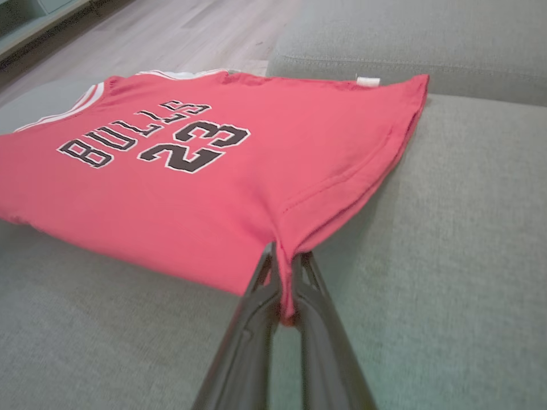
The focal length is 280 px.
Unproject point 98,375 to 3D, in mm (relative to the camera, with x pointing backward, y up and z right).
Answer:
(-168, -106, -109)

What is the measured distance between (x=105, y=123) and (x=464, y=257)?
35.6 cm

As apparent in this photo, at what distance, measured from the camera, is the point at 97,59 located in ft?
5.065

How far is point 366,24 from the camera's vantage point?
454 millimetres

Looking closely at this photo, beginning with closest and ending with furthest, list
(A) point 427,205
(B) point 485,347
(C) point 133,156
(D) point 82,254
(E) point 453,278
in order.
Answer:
(B) point 485,347
(E) point 453,278
(A) point 427,205
(D) point 82,254
(C) point 133,156

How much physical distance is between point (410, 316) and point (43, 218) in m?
0.255

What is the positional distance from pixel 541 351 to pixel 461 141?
6.71 inches

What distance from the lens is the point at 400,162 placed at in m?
0.228

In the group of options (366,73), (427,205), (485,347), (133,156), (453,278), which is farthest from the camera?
(366,73)

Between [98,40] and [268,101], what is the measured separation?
1943mm

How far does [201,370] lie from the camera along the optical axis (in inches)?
6.17

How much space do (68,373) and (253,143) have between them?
214mm

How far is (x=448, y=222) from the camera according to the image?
7.34 inches

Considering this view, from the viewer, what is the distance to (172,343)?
170mm

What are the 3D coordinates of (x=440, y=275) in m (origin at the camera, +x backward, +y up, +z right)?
(-0.165, -0.043, 0.102)

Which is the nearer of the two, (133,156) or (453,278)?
(453,278)

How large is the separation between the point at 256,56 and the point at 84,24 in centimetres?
154.1

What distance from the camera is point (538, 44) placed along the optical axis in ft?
1.176

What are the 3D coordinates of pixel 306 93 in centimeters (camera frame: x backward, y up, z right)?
(-32.1, 12.4, 3.7)

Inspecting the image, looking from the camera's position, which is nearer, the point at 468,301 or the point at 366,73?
the point at 468,301

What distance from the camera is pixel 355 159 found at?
215mm

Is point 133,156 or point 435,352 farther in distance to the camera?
point 133,156

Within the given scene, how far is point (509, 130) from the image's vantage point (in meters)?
0.243
